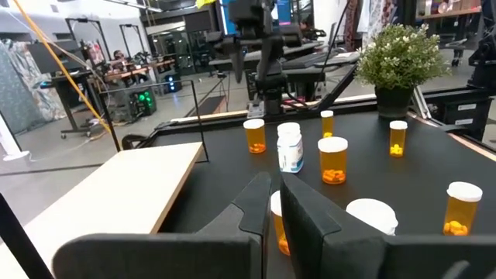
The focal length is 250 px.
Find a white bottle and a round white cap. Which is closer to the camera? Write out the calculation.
White bottle: pixel (290, 144), depth ≈ 43.8 cm
Round white cap: pixel (463, 191), depth ≈ 25.7 cm
Compare the depths: 25.7 < 43.8
Closer to the camera: round white cap
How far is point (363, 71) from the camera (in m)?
0.609
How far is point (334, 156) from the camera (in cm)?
38.5
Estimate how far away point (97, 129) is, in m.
4.214
